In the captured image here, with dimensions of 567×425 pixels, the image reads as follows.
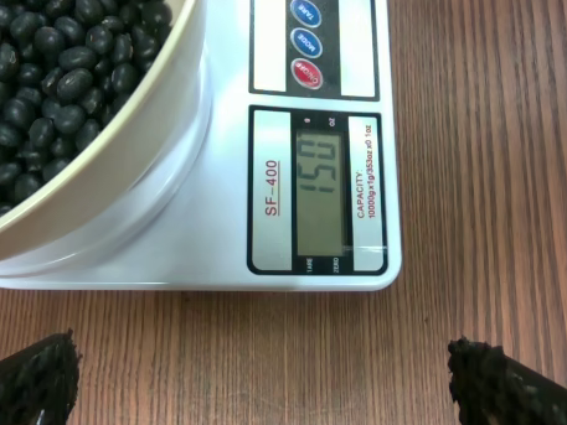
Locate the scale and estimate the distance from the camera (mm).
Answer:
(323,129), 166 mm

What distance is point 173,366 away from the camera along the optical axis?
0.541ft

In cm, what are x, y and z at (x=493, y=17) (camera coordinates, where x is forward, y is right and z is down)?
(20.1, 10.4, -9.6)

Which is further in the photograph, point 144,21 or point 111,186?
point 144,21

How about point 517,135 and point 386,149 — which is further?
point 517,135

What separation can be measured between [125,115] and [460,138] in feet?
0.528

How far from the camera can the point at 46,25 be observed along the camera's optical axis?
128 millimetres

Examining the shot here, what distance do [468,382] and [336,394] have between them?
0.083 metres

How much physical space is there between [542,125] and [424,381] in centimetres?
13.0

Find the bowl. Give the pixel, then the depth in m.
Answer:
(112,179), 0.086 m

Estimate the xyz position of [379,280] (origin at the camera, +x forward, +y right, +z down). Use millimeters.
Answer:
(158, 37, 27)

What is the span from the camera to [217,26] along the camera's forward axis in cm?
16.8

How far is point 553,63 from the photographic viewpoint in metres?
0.198

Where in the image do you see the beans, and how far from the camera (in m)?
(0,92), 0.120 m

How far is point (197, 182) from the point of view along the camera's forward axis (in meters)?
0.155

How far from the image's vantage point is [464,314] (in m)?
0.174

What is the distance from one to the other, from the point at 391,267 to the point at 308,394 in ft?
0.207

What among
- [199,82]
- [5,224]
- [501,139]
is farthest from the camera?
[501,139]

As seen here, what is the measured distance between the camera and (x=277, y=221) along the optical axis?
0.513 ft

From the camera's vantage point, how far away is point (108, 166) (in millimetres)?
80
